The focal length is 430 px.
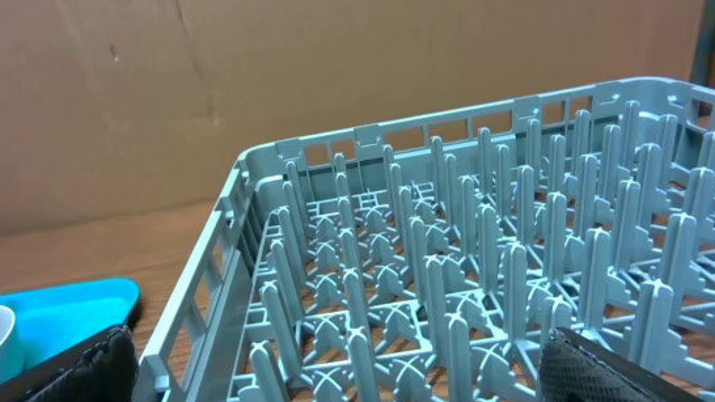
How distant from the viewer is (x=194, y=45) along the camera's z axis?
532mm

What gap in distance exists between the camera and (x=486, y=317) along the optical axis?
1.065 ft

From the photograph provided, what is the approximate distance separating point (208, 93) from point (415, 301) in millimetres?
398

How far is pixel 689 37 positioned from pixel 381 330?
56.6 cm

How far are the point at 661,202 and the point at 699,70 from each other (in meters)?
0.300

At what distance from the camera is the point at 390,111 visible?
1.932 ft

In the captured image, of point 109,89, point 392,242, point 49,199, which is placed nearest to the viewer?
point 392,242

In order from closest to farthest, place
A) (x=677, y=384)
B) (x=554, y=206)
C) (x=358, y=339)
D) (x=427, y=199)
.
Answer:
1. (x=358, y=339)
2. (x=677, y=384)
3. (x=554, y=206)
4. (x=427, y=199)

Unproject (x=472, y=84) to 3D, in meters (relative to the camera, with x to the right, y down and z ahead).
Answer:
(0.154, -0.158, 0.579)

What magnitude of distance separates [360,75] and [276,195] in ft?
0.651

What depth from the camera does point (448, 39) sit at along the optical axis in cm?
55.0

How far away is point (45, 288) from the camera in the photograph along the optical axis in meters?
0.445

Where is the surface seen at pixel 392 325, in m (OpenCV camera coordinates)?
(0.026, 0.095, 0.327)

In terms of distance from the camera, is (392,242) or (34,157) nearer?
(392,242)

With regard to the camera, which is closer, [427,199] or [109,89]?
[427,199]

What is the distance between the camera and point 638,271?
0.346 meters

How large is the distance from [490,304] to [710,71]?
509 millimetres

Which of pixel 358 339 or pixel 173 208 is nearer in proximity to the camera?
pixel 358 339

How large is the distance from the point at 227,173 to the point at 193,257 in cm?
33.9

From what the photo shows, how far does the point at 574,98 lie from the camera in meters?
0.499

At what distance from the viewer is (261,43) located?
0.537 metres

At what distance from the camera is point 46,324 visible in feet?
1.368

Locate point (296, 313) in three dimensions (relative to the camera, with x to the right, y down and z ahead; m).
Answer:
(-0.049, 0.090, 0.340)
